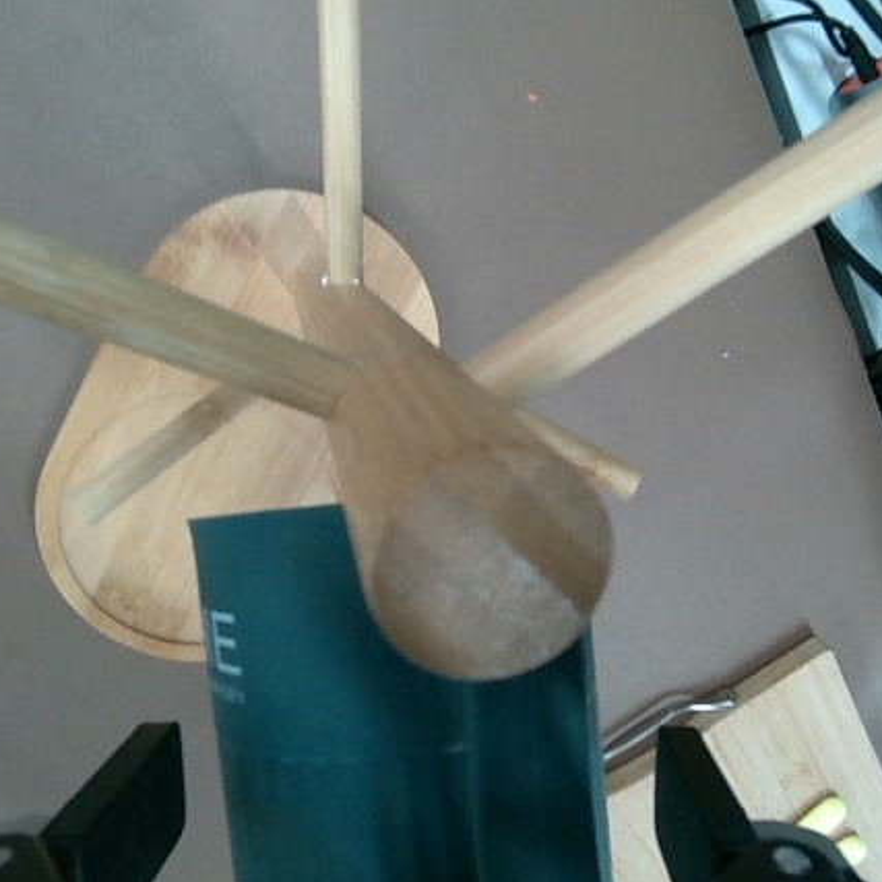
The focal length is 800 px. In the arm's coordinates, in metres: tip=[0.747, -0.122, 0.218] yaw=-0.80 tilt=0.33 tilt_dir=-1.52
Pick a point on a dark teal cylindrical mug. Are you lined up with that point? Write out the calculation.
Dark teal cylindrical mug: at (418, 812)
Spot straight below the gripper: (328, 475)
Error right in the picture ≈ -0.007 m, ignoring height (the point only appears right of the landing spot because of the viewpoint)
Error up in the picture ≈ 0.027 m, ignoring height (the point only appears below the landing spot because of the viewpoint)
Picture right, in the arm's axes = (cos(yaw), sin(yaw)) = (cos(-0.80), sin(-0.80)) = (0.697, -0.717)
Picture up, in the arm's axes = (-sin(yaw), cos(yaw)) = (0.717, 0.697)
Move = error right × picture right + error up × picture up = -0.007 × (0.697, -0.717) + 0.027 × (0.717, 0.697) = (0.014, 0.024) m
Goal = tip + move = (0.747, -0.122) + (0.014, 0.024) = (0.761, -0.098) m
Distance to move = √(0.014² + 0.024²) = 0.028 m
Lined up (within 0.02 m)? 0.028 ≥ 0.02, so no
